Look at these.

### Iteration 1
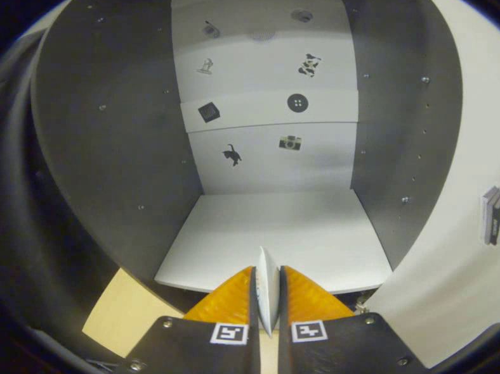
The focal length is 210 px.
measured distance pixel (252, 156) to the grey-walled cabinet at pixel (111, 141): 28.1 cm.

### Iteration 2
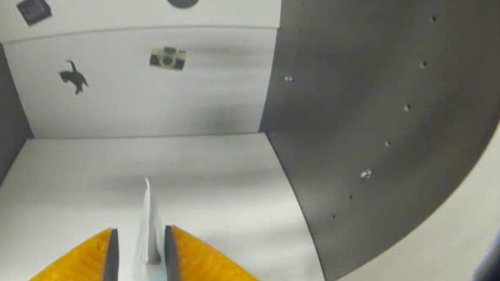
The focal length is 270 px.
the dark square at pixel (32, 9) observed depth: 21.8 cm.
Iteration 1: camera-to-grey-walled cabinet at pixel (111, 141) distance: 22.6 cm.
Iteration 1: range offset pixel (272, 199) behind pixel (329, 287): 20.0 cm.
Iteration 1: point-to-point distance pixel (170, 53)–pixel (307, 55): 27.7 cm.
